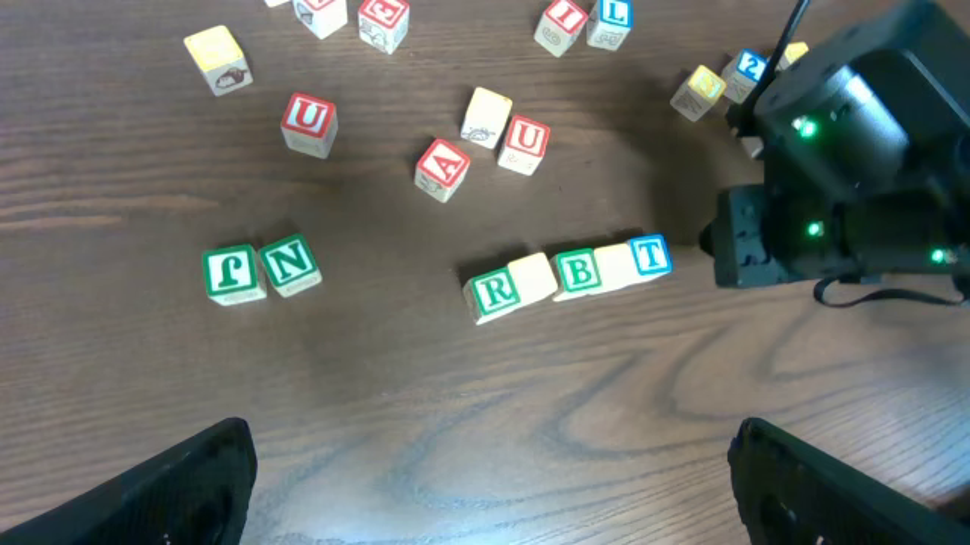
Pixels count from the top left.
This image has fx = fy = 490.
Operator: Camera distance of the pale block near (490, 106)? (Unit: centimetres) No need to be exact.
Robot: Close to 38 cm.
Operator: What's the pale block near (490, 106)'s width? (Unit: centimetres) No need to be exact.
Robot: Best guess: 3 cm.
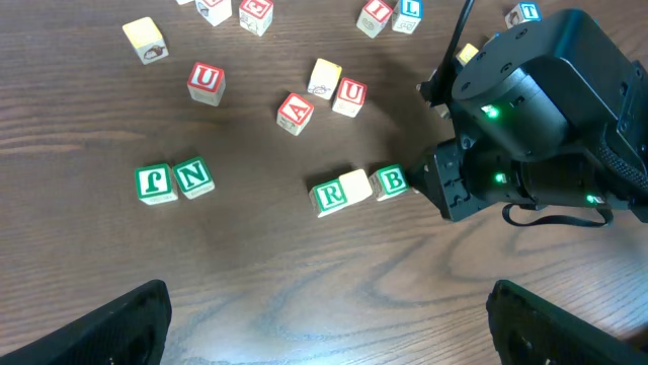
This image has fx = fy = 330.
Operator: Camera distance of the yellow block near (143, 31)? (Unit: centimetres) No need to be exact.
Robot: Close to 34 cm.
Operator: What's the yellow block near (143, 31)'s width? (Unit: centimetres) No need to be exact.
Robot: Best guess: 3 cm.
